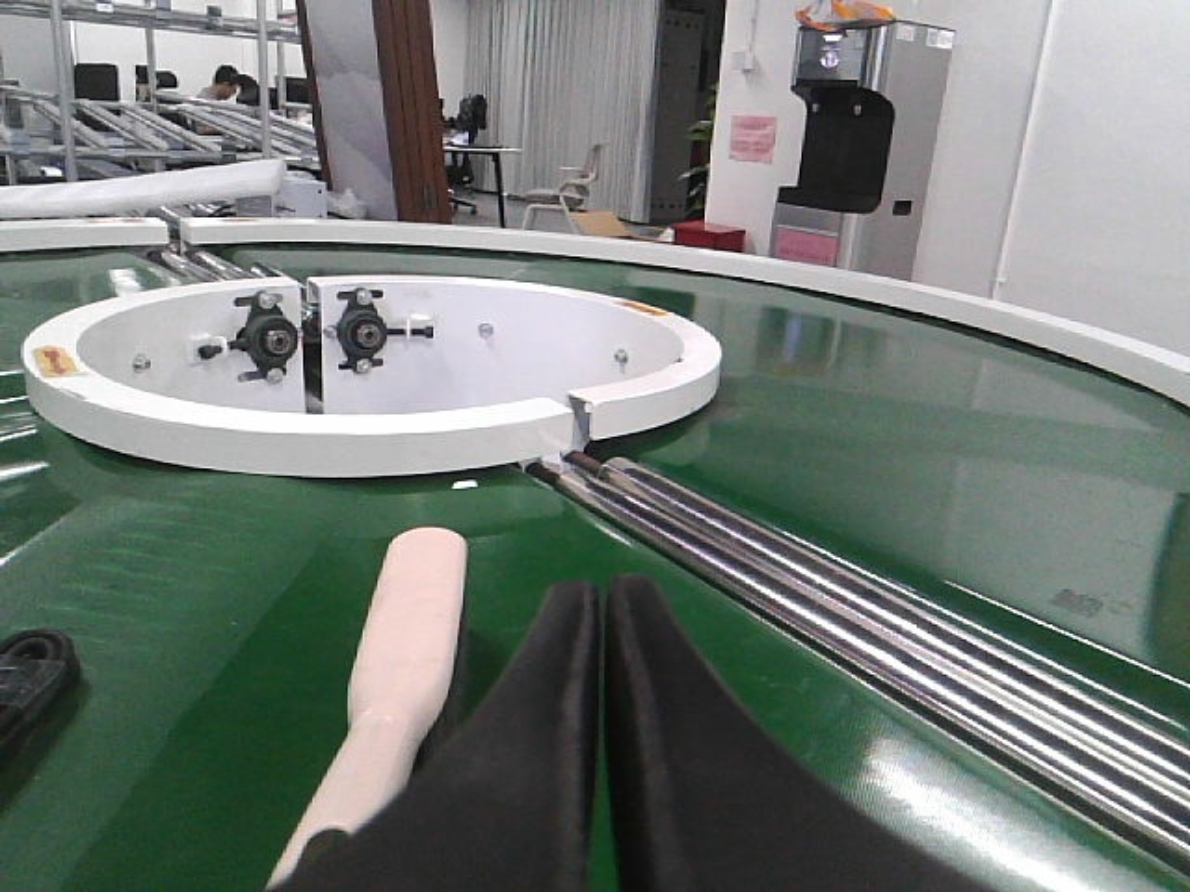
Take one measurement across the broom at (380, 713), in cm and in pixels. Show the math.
Physical size: about 3.0 cm
Edge pixels: (348, 702), (427, 730)
Size in pixels = sqrt((427 - 348)^2 + (730 - 702)^2) = 84 px
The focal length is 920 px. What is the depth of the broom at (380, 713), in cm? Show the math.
Depth = focal length * physical size / size in pixels = 920 * 3.0 / 84 = 32.9 cm
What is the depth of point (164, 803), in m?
0.341
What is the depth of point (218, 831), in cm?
33.0
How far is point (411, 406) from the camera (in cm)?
116.4
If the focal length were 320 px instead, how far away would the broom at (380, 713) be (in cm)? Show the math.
Depth = focal length * physical size / size in pixels = 320 * 3.0 / 84 = 11.4 cm
